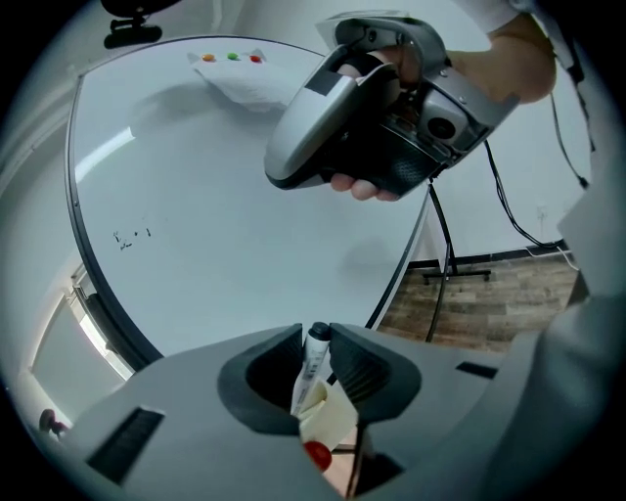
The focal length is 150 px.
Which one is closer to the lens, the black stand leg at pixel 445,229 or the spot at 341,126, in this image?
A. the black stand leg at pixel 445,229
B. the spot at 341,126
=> B
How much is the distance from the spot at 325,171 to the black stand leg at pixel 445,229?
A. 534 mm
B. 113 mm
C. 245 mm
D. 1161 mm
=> D
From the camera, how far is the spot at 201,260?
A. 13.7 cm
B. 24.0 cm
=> A
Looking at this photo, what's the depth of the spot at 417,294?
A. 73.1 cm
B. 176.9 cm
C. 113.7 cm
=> C
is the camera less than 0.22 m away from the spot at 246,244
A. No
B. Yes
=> B
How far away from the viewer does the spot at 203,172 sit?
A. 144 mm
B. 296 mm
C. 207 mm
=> A
